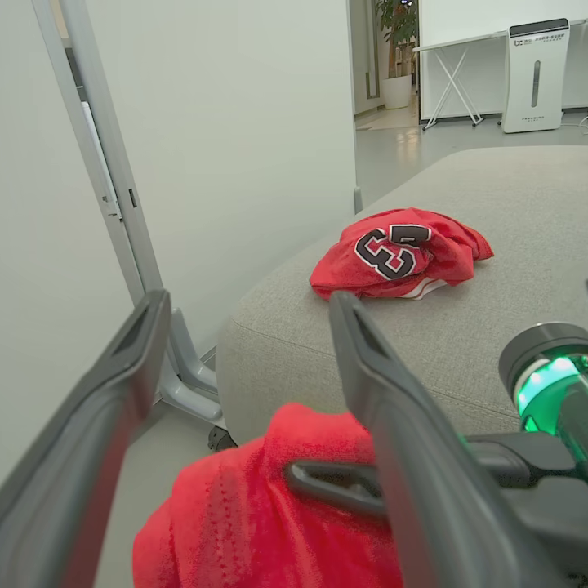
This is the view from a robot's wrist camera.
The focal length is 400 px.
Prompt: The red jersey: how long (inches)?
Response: 8.2

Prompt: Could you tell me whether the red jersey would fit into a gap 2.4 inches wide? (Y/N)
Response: N

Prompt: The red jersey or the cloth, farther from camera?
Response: red jersey

